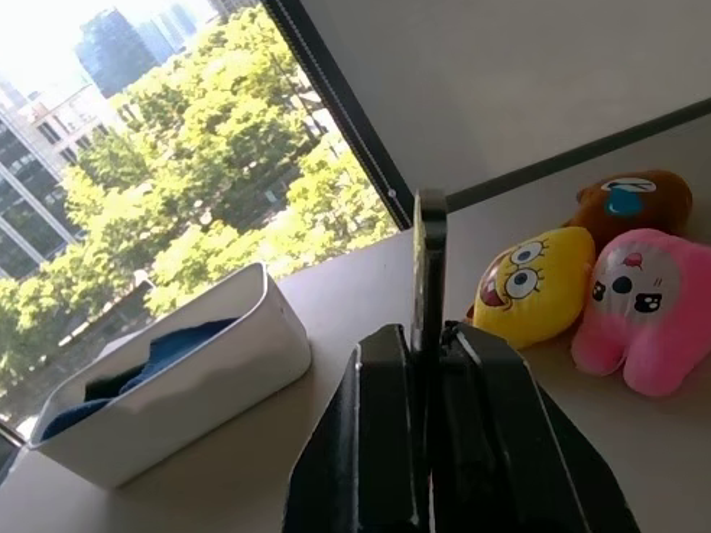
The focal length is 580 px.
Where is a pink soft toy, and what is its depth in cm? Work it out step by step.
Location: (669, 295)
Opposite edges: (636, 390), (686, 240)
Size in pixels = √((686 - 636)² + (390 - 240)²) = 158 px
True size ≈ 9.0 cm
Depth = focal length × true size / size in pixels = 580 × 9.0 / 158 = 33.0 cm
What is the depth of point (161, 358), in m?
0.56
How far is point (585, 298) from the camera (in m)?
0.37
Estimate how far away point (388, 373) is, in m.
0.08
